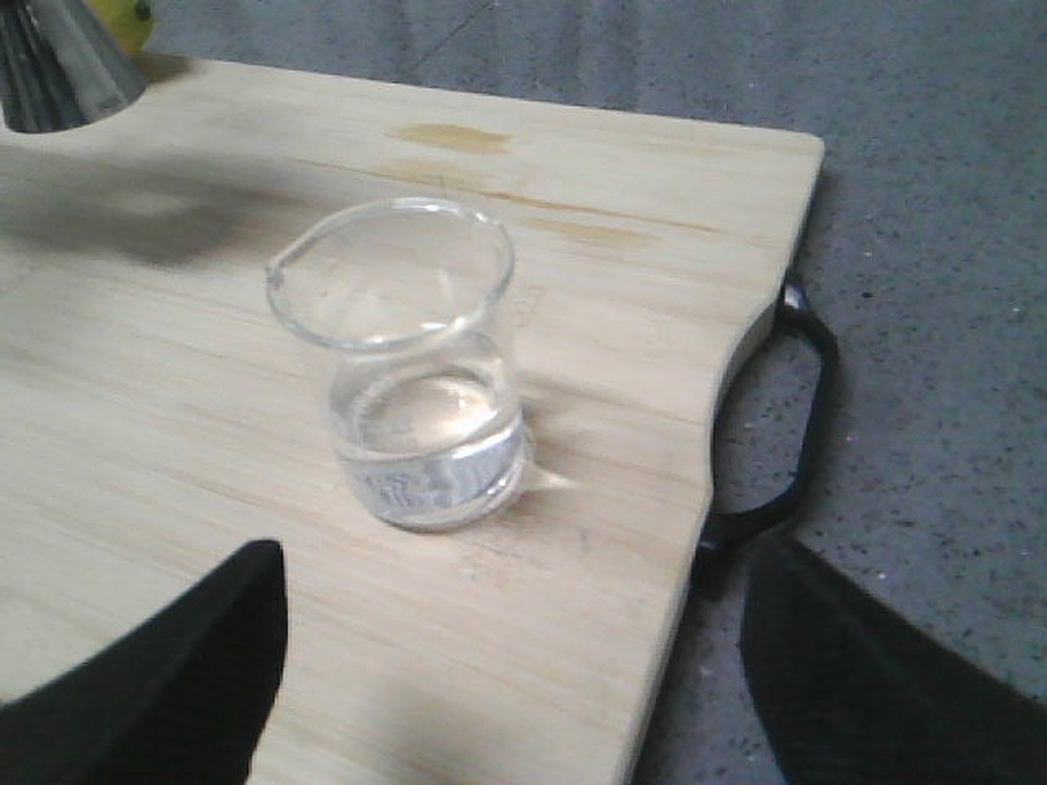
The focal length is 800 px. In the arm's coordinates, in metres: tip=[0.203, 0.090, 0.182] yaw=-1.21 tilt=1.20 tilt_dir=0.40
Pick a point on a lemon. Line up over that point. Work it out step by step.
Lemon: pixel (133, 31)
Going straight down, the gripper lands at: (567, 738)
Error right in the picture ≈ -0.174 m
Error up in the picture ≈ 0.316 m
Picture right, in the arm's axes = (cos(yaw), sin(yaw)) = (cos(-1.21), sin(-1.21)) = (0.353, -0.936)
Picture up, in the arm's axes = (-sin(yaw), cos(yaw)) = (0.936, 0.353)
Move = error right × picture right + error up × picture up = -0.174 × (0.353, -0.936) + 0.316 × (0.936, 0.353) = (0.234, 0.274) m
New position = tip + move = (0.203, 0.090) + (0.234, 0.274) = (0.437, 0.364) m
Length of the move = √(0.234² + 0.274²) = 0.360 m
Already lined up (within 0.02 m)? 0.360 ≥ 0.02, so no
